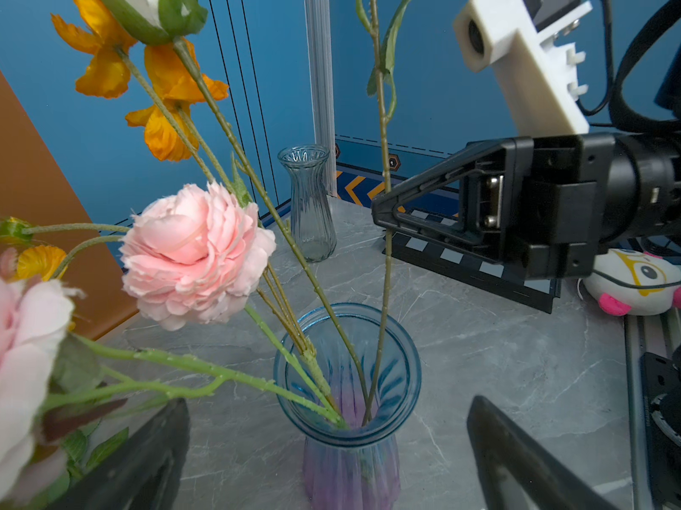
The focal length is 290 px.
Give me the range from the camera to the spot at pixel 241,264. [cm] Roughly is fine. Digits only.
14

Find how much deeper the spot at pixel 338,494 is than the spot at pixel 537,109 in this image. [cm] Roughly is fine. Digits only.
10

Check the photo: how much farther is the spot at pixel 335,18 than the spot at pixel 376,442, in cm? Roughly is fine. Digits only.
51

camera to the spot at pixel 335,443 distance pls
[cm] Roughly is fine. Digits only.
16

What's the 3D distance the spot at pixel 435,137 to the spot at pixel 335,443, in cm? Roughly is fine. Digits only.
66

